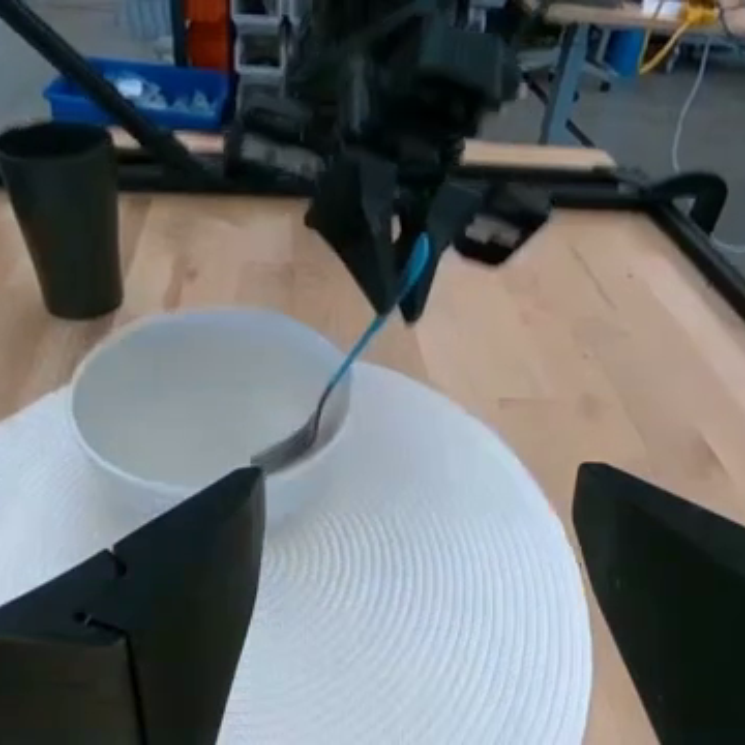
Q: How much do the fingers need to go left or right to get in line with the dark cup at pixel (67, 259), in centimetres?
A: 21.2 cm left.
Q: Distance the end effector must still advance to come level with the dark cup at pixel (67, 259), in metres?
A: 0.374 m.
